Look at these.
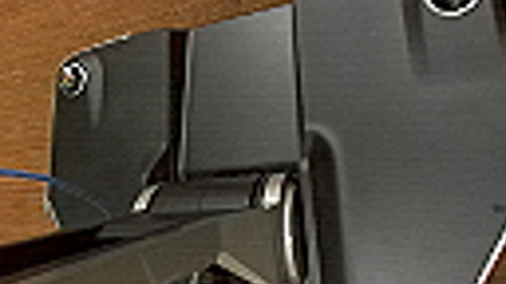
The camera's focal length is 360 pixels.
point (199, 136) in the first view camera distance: 50.4 centimetres.
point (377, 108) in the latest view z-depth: 39.6 centimetres.
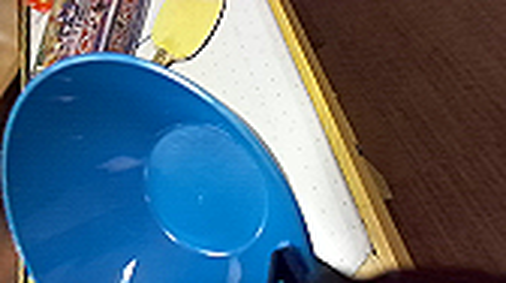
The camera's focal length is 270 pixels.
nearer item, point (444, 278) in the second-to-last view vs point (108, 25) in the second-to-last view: Point (444, 278) in the second-to-last view.
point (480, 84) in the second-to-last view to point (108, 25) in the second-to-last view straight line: 84.3 centimetres.
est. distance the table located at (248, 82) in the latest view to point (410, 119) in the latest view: 79.4 centimetres.
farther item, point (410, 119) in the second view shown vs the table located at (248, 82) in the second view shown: Point (410, 119) in the second view shown.
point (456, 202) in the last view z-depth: 84.0 centimetres.
